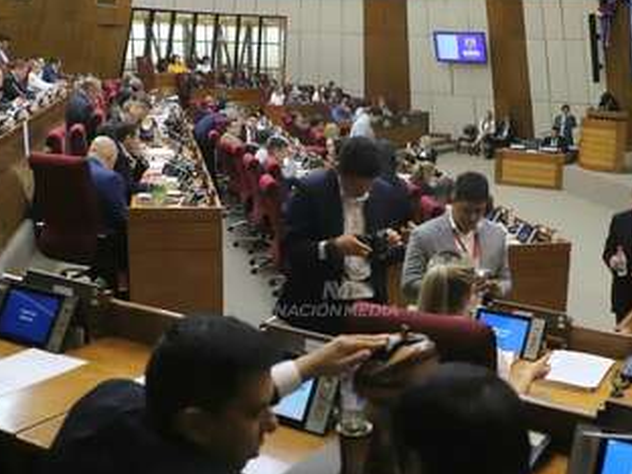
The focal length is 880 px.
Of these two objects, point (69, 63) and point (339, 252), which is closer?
point (339, 252)

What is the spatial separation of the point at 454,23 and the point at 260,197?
485 inches

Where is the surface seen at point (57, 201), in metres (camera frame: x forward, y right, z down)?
(5.70, -1.60, -0.22)

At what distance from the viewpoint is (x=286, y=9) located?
2031 centimetres

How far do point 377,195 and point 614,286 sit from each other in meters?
2.03

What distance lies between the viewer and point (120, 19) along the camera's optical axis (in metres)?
17.8

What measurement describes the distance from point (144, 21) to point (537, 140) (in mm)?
8905

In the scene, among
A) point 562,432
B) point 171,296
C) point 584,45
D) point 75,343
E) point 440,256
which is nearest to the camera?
point 562,432

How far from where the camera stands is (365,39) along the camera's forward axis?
20261 millimetres

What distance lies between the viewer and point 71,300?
313cm

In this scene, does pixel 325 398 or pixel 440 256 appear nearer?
pixel 325 398

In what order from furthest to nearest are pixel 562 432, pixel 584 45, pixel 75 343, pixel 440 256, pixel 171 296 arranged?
1. pixel 584 45
2. pixel 171 296
3. pixel 440 256
4. pixel 75 343
5. pixel 562 432

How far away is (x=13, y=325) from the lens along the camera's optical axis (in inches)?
126

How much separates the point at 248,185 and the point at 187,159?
0.62 meters

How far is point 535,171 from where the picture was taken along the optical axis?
536 inches

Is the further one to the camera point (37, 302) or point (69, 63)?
point (69, 63)

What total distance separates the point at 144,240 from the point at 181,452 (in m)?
4.12

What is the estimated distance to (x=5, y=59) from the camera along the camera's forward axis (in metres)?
12.4

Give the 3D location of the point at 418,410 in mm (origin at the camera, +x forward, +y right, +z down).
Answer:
(1365, 161, 273)

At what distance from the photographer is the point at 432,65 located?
1968 centimetres

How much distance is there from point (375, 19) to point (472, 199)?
17.1 m

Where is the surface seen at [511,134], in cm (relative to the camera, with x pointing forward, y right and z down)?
(1769, 400, -210)

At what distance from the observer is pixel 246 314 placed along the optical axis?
249 inches
